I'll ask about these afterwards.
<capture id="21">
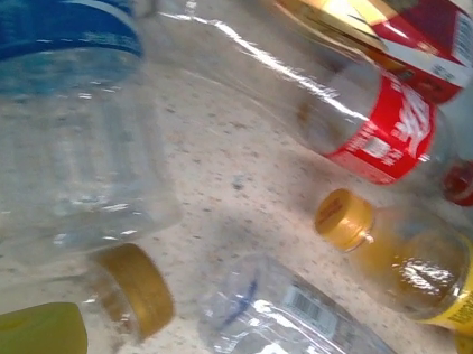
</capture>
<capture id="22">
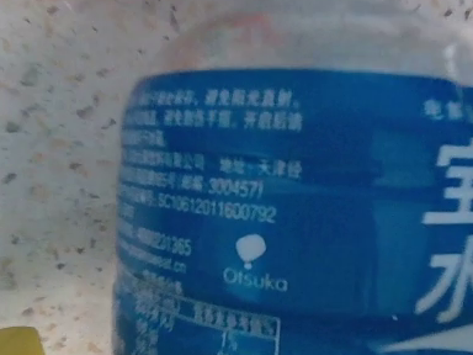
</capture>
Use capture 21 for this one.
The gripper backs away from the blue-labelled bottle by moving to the right.
